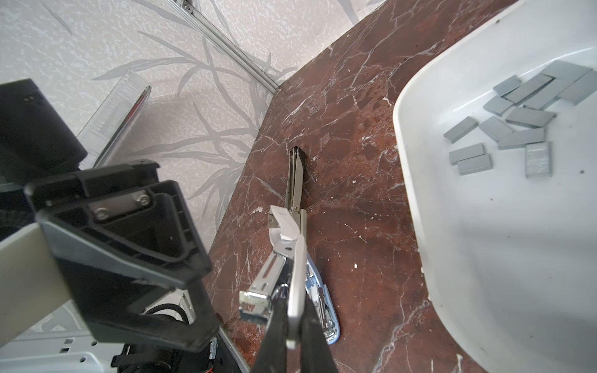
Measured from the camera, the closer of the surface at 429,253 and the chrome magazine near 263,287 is the chrome magazine near 263,287.
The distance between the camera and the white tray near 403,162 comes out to 7.3 inches.
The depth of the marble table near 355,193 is 11.8 inches.
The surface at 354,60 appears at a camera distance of 18.0 inches.
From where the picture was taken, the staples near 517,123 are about 7.3 inches away.
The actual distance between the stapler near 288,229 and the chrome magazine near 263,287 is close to 1.7 inches.
